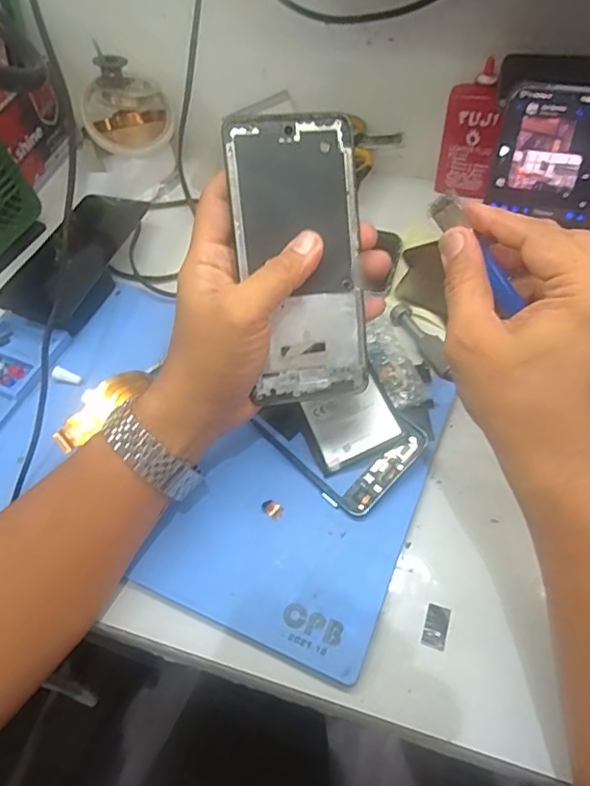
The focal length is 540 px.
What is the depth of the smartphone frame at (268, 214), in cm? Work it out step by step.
Edges: (286, 114), (311, 399)
Real size ≈ 16.8 cm
Apparent size = √((311 - 286)² + (399 - 114)²) = 286 px
Distance from the camera = focal length · real size / apparent size = 540 · 16.8 / 286 = 31.7 cm
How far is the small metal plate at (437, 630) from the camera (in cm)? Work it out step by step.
Edges: (440, 605), (431, 648)
Real size ≈ 2.6 cm
Apparent size = √((440 - 431)² + (648 - 605)²) = 44 px
Distance from the camera = focal length · real size / apparent size = 540 · 2.6 / 44 = 31.9 cm
